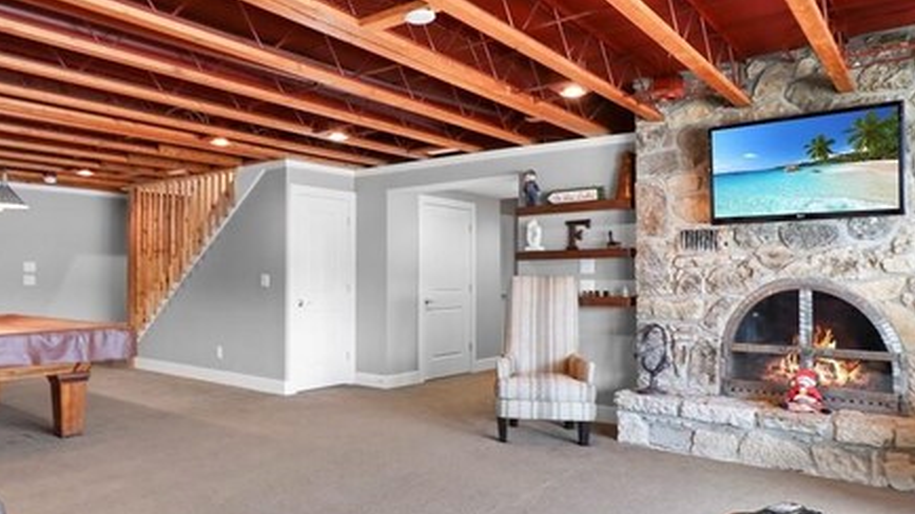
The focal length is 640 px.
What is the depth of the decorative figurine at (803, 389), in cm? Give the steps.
Edge pixels: (807, 366), (807, 412)
Physical size ≈ 29.2 cm
Size in pixels = 412 - 366 = 46 px
Distance from the camera = focal length × physical size / size in pixels = 640 × 29.2 / 46 = 406.3 cm
